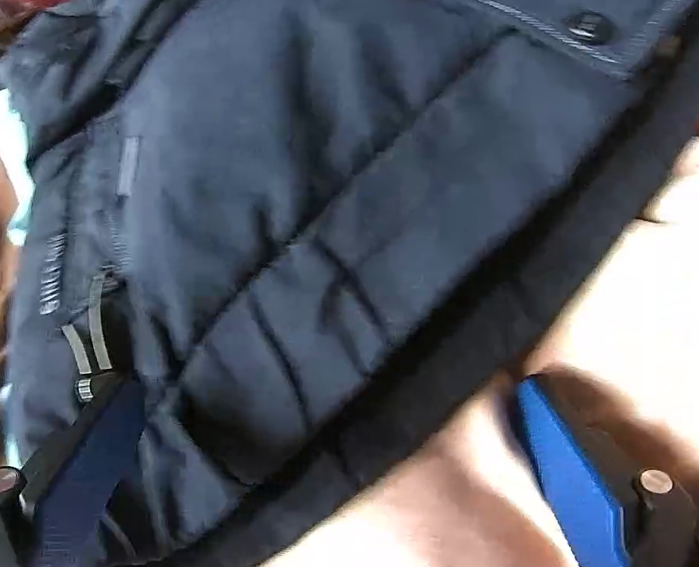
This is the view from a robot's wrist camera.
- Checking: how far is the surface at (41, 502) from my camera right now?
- Approx. 6.1 cm
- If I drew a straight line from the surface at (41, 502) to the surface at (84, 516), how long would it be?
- Approx. 1.7 cm
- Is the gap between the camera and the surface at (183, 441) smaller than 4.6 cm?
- No
